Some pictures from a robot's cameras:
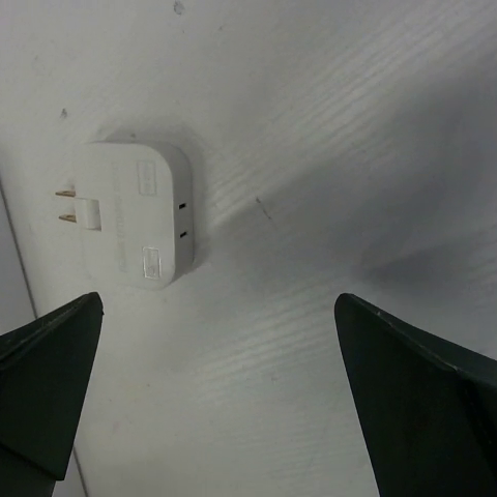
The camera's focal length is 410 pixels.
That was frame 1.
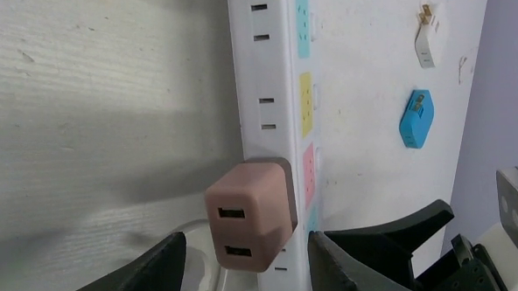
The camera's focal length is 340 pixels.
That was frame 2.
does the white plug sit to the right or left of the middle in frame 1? left
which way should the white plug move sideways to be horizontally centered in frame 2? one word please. left
